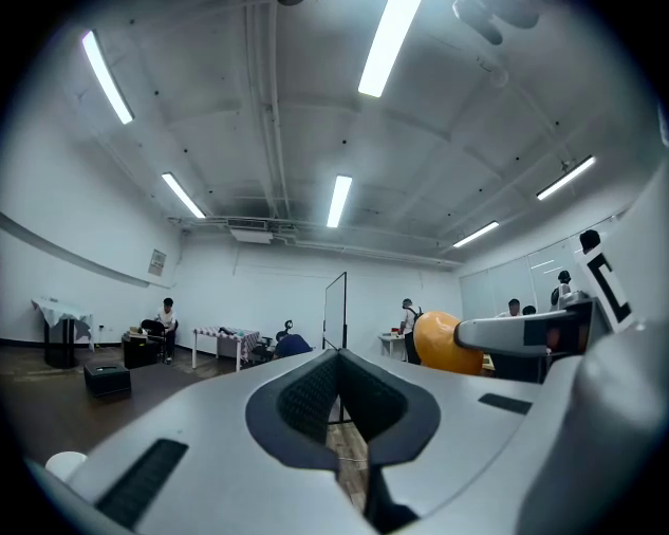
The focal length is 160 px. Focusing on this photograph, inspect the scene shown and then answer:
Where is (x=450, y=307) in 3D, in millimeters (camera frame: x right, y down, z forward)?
(3770, 1290, 4432)

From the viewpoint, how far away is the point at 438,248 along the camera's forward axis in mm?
4792

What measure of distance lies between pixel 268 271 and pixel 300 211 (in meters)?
1.667

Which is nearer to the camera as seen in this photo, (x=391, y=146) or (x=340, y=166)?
(x=391, y=146)

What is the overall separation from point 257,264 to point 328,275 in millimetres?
1825

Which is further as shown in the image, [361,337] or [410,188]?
[361,337]

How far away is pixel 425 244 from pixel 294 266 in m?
4.093

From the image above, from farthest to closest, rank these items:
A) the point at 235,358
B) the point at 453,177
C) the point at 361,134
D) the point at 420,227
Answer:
1. the point at 420,227
2. the point at 235,358
3. the point at 453,177
4. the point at 361,134

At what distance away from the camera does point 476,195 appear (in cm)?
274.5

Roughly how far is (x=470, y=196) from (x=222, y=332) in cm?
589.0

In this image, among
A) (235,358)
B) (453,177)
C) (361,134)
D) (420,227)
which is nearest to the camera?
(361,134)

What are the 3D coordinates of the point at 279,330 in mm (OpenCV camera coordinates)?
(-1296, 1485, 3517)

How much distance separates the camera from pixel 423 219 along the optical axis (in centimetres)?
383.3

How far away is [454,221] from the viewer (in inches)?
148.23

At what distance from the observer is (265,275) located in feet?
12.430

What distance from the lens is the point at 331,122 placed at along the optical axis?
1787 millimetres

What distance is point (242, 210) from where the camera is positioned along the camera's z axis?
3542 millimetres

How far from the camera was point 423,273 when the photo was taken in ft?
14.851

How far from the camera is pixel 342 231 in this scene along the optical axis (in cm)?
433.1

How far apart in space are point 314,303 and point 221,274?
2501 millimetres

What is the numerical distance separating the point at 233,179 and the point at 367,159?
8.289 feet

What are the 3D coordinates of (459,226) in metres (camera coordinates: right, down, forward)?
(3.718, -1.222, 3.978)

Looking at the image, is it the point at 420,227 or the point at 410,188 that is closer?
the point at 410,188
